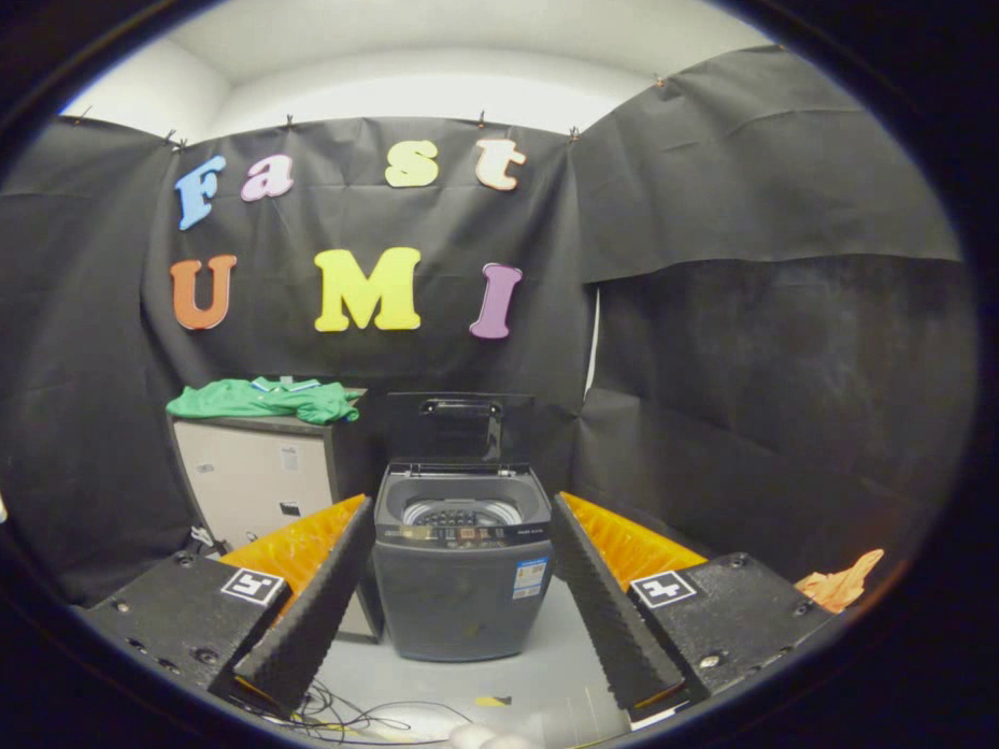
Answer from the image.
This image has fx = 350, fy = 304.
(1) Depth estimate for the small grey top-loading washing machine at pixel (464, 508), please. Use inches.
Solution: The camera is 32 inches from the small grey top-loading washing machine at pixel (464, 508).
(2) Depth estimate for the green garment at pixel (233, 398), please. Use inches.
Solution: The camera is 23 inches from the green garment at pixel (233, 398).
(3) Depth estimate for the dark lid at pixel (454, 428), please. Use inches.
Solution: The camera is 33 inches from the dark lid at pixel (454, 428).
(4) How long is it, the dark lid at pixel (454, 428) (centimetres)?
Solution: I'd put the dark lid at pixel (454, 428) at 34 centimetres.
